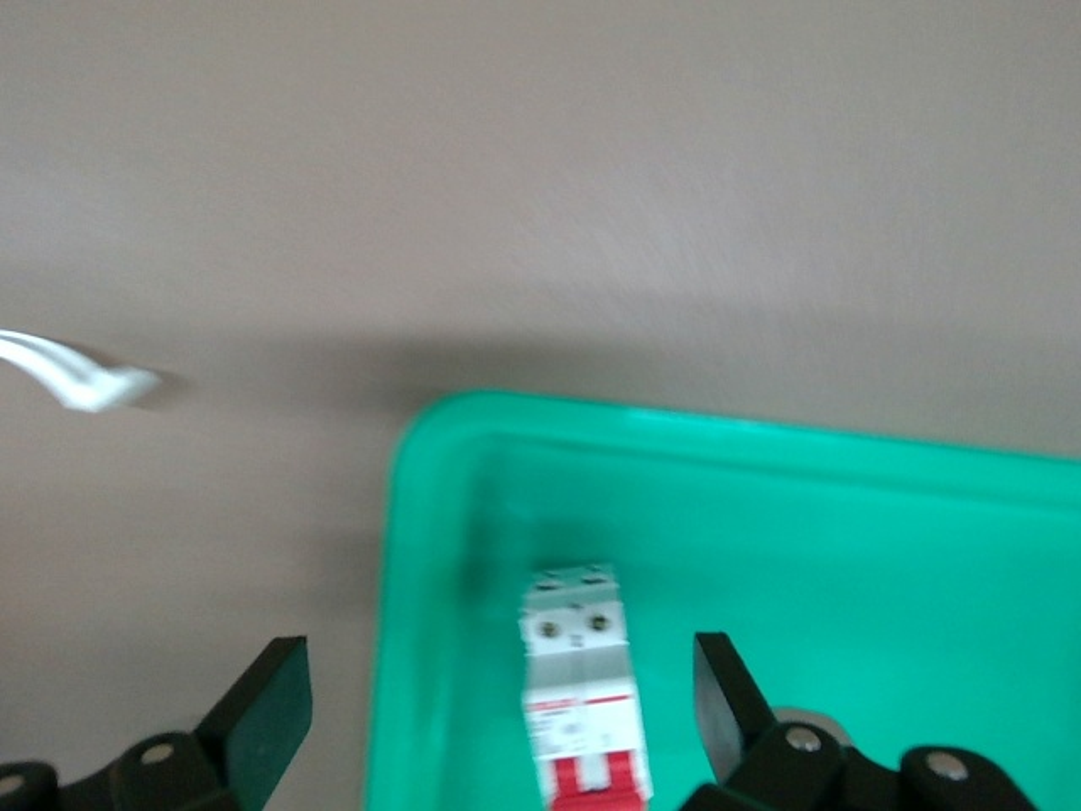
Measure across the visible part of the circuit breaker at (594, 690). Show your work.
Real size ≈ 3.6 cm
Edges: (525, 702), (633, 684)
Apparent size = √((633 − 525)² + (702 − 684)²) = 109 px
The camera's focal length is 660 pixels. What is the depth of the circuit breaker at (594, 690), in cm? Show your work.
Distance = focal length × real size / apparent size = 660 × 3.6 / 109 = 21.8 cm
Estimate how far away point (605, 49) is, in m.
0.236
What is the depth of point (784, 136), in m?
0.238
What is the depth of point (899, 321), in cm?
24.6
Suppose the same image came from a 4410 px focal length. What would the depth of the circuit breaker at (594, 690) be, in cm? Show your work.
Distance = focal length × real size / apparent size = 4410 × 3.6 / 109 = 145.7 cm
